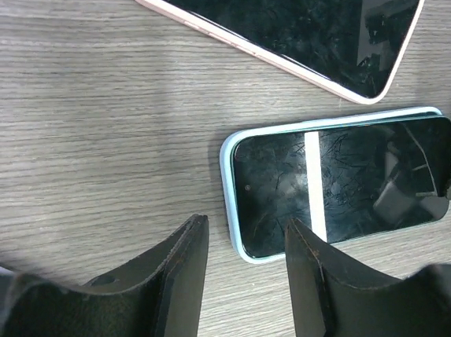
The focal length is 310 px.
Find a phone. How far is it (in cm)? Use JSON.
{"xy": [357, 176], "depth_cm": 18.8}
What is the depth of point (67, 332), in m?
0.042
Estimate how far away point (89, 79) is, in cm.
13.9
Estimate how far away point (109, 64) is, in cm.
13.9
